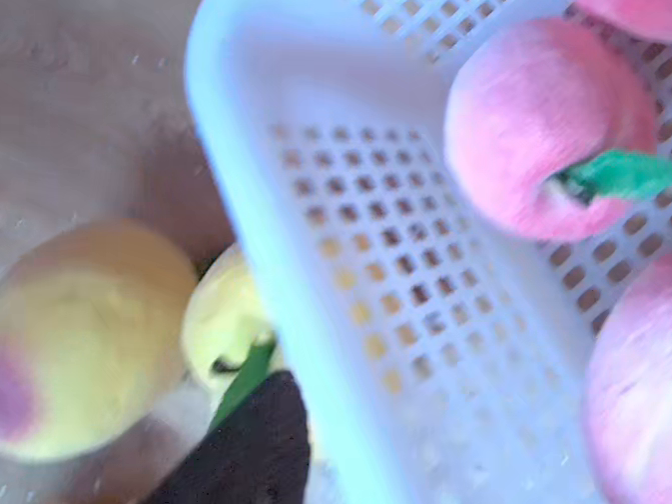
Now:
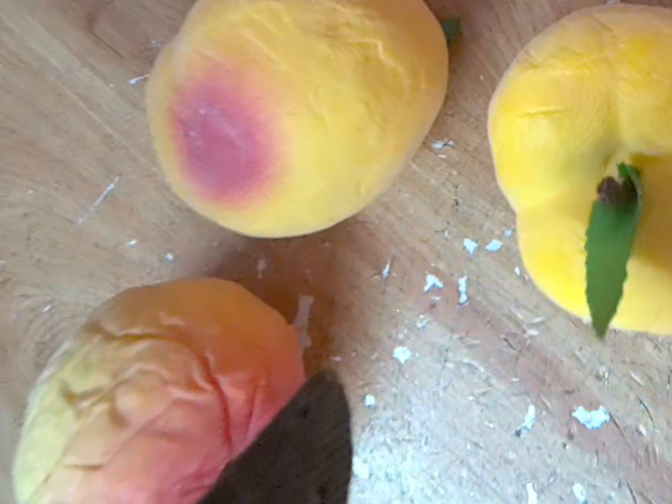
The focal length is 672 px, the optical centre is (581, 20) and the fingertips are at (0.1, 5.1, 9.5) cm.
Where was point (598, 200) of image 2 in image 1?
[240, 369]
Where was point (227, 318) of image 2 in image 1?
out of view
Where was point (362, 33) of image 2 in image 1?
[95, 289]
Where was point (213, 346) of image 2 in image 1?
out of view
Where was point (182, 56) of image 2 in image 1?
out of view
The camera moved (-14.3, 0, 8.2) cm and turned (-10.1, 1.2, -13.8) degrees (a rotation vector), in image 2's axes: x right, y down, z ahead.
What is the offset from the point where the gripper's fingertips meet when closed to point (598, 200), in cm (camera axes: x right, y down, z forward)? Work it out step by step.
Same point in image 1: (240, 369)
Lens distortion: small
With the camera's turn undone = (240, 369) rotated by (10.1, -1.2, 13.8) degrees = (187, 148)
Parallax in x = 187 - 598 = -411 px
Pixels from centre = 187 - 581 = -394 px
Depth = (focal length · move right - pixels from centre · move ahead) / parallax = (672 · (-14.3) - (-394) · 8.2) / (-411) = (-9609.6 - (-3230.8)) / (-411) = -6378.8 / (-411) = 15.5 cm
Right of the camera ≈ 0.4 cm
Down from the camera ≈ 3.9 cm
From the fingertips = (right, down, depth) - fingertips = (0.4, 3.9, 15.5) - (0.1, 5.1, 9.5) = (0.3, -1.2, 6.0) cm
Between the fingers? no
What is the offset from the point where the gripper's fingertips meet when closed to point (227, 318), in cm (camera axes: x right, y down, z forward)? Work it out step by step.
Same point in image 1: out of view, so can't triangulate
Depth ≈ 18.8 cm
Right of the camera ≈ -9.9 cm
Down from the camera ≈ 7.8 cm
From the fingertips = (right, down, depth) - fingertips = (-9.9, 7.8, 18.8) - (0.1, 5.1, 9.5) = (-10.0, 2.7, 9.3) cm
Between the fingers? no
